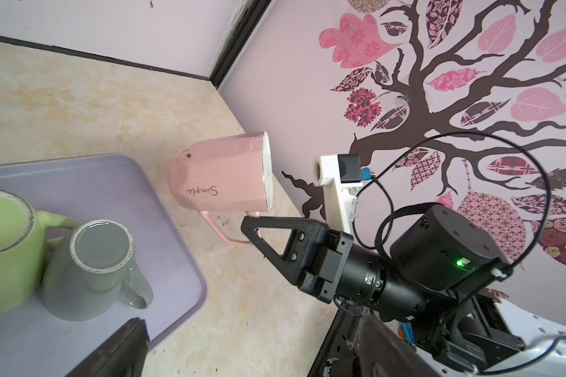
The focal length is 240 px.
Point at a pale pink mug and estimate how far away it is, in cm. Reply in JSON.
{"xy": [220, 177], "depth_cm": 23.5}
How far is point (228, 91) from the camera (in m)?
0.812
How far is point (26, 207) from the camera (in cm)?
19.6
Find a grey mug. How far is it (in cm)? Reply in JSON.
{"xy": [91, 269], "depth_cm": 20.4}
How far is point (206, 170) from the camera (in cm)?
23.7
